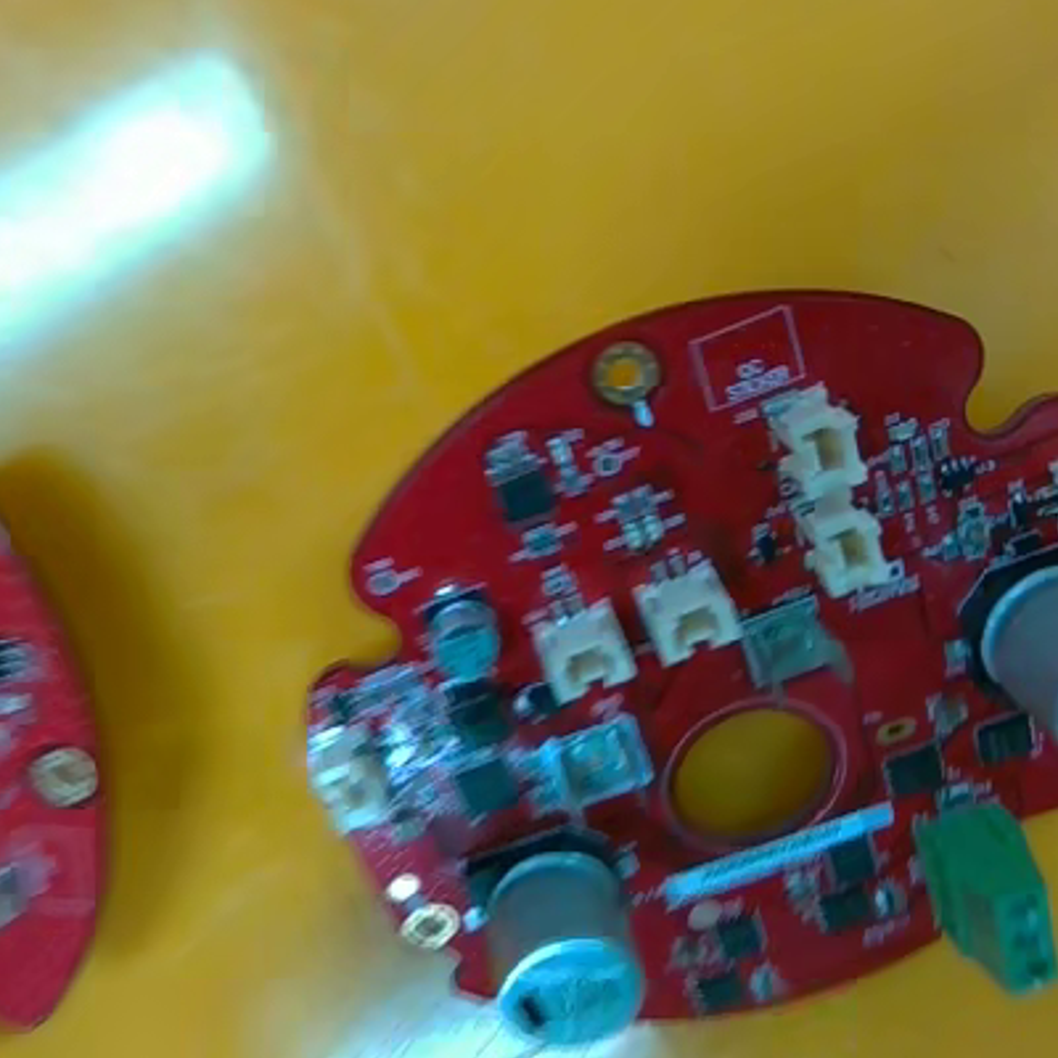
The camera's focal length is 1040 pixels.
If you kept only the pixel columns with index below width / 2, would the green connector still be visible?
no

If the photo is rotated 180 degrees, on which side of the silver cylinder at (562, 948) does the green connector appear, left or right?
left

